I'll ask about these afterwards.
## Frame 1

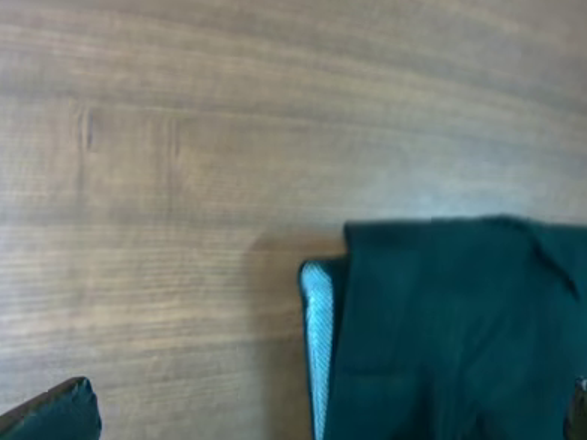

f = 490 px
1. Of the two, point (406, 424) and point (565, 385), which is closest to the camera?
Point (406, 424)
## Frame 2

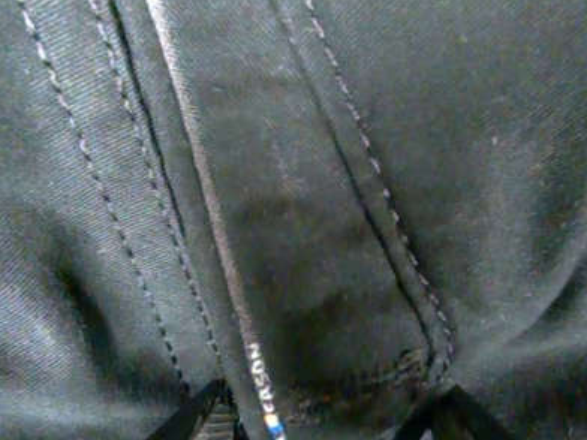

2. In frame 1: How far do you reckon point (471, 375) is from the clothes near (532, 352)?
Approx. 4.8 centimetres
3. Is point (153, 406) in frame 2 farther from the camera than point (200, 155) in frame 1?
No
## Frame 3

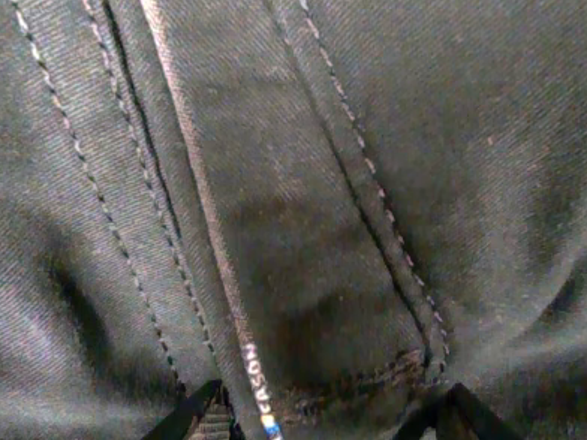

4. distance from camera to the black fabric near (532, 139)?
Approx. 8.5 centimetres
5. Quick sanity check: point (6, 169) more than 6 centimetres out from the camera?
Yes
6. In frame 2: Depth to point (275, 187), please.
Approx. 9.2 centimetres
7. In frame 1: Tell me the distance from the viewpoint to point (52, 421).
Approx. 8.3 centimetres
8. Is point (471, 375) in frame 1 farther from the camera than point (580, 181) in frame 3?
Yes
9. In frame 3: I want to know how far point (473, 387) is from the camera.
Approx. 10.8 centimetres
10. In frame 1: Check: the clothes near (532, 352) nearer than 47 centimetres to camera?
Yes
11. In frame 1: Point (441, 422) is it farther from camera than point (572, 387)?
No
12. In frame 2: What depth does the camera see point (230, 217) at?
Approx. 9.2 centimetres
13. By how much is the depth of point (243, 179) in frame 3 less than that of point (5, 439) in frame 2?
2.0 centimetres
